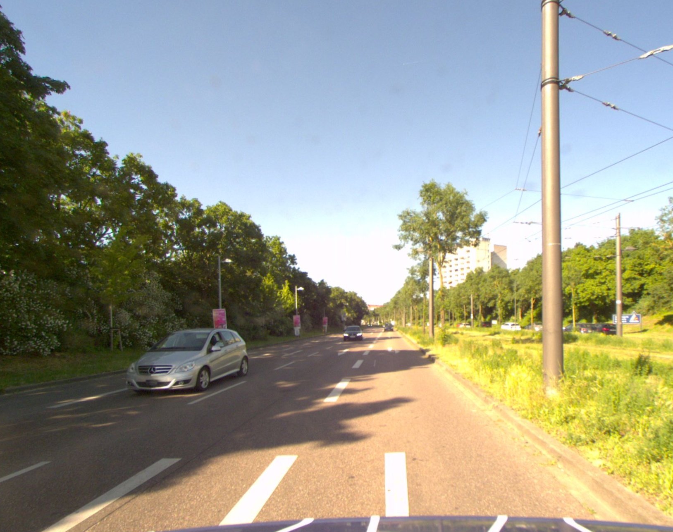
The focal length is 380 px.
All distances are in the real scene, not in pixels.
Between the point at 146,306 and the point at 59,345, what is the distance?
7028 millimetres

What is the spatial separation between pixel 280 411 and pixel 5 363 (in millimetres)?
13233

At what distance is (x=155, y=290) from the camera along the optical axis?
25648 millimetres

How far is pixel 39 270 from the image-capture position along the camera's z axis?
768 inches

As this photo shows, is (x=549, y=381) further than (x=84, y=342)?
No

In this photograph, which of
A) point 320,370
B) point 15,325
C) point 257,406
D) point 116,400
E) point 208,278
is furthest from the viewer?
point 208,278

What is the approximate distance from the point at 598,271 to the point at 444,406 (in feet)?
162

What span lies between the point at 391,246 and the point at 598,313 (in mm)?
43014

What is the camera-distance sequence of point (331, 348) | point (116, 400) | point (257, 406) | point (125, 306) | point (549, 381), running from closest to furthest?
point (549, 381) < point (257, 406) < point (116, 400) < point (125, 306) < point (331, 348)

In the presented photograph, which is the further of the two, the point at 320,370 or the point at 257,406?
the point at 320,370

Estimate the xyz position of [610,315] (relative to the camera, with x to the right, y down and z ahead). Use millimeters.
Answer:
(36735, 6422, 46254)

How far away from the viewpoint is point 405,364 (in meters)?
14.3

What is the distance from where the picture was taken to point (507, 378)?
7.23 metres

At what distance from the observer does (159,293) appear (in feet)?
84.8

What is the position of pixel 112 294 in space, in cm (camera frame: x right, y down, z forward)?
(-1080, 157, 1968)

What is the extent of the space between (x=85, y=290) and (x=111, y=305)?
1.48 metres

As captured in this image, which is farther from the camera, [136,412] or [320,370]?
[320,370]

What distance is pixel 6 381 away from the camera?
42.4 feet

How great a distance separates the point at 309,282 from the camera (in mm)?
60266

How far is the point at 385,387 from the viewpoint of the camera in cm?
947

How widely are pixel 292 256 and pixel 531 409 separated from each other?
55.0 m

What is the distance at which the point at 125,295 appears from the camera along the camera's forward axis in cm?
2300

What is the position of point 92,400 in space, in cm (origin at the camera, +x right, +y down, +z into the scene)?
(-611, 343, 979)
